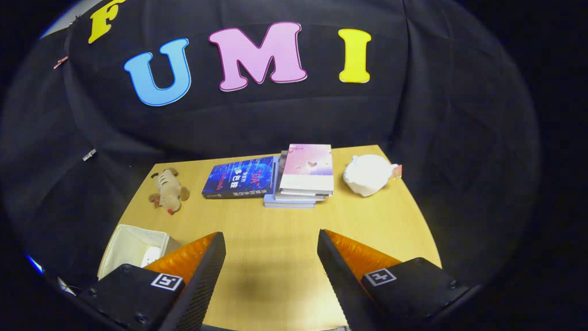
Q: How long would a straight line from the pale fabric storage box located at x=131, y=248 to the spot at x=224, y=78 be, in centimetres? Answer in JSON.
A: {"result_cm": 80.9}
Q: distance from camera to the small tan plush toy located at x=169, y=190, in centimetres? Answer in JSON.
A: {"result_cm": 61.3}
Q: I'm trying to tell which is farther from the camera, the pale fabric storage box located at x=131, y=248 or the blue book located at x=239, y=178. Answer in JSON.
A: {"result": "blue book"}
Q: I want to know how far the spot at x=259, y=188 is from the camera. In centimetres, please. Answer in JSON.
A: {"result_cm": 60.2}
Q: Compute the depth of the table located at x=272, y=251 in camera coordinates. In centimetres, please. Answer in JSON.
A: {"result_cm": 47.1}
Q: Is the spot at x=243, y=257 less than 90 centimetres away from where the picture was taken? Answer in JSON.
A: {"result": true}
